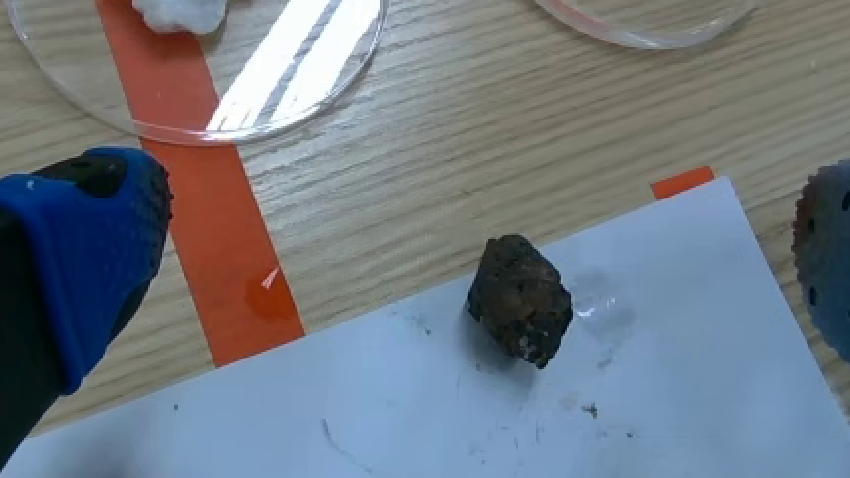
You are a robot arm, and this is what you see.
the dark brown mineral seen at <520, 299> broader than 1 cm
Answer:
yes
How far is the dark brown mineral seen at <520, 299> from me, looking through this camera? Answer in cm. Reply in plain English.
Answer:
It's roughly 16 cm from the lens.
